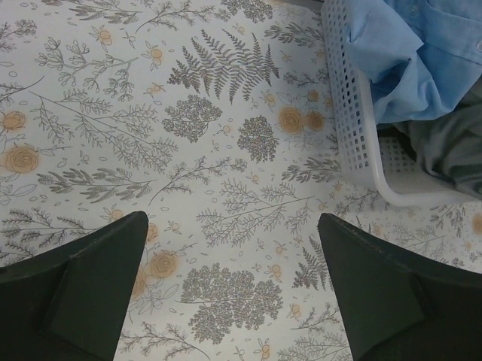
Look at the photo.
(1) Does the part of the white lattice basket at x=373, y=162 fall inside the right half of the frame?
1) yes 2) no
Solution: 1)
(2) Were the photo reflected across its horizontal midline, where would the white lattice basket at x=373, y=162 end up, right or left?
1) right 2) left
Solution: 1)
